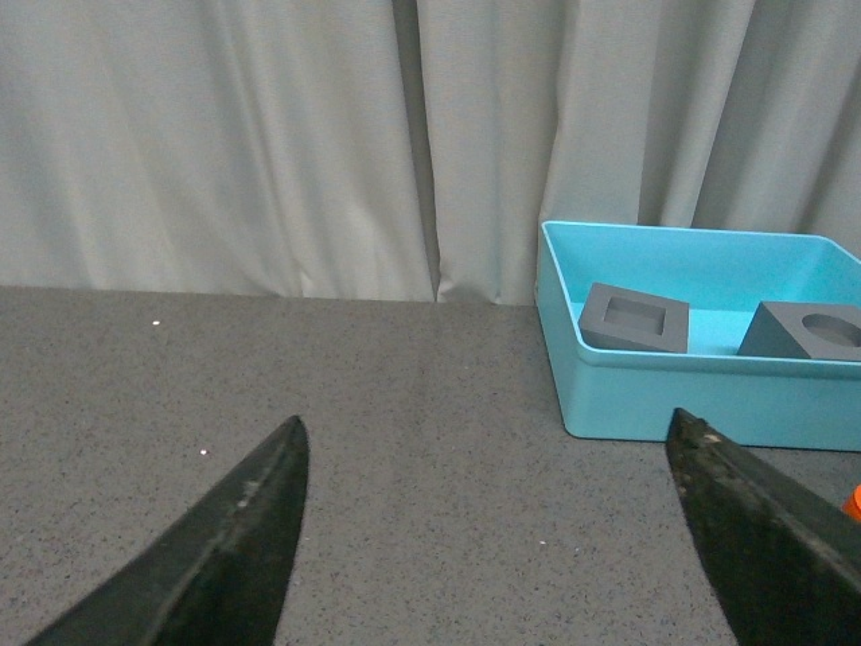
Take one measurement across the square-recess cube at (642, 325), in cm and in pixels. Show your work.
True size ≈ 9.0 cm
Endpoints: (583, 312), (688, 335)
Size in the image = √((688 − 583)² + (335 − 312)²) = 107 px
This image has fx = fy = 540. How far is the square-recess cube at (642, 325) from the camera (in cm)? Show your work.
Distance = focal length × true size ÷ size in the image = 540 × 9.0 ÷ 107 = 45.4 cm
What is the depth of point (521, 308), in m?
0.645
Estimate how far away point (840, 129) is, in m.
0.570
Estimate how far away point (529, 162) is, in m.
0.572
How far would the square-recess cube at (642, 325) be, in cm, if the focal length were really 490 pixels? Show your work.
Distance = focal length × true size ÷ size in the image = 490 × 9.0 ÷ 107 = 41.2 cm
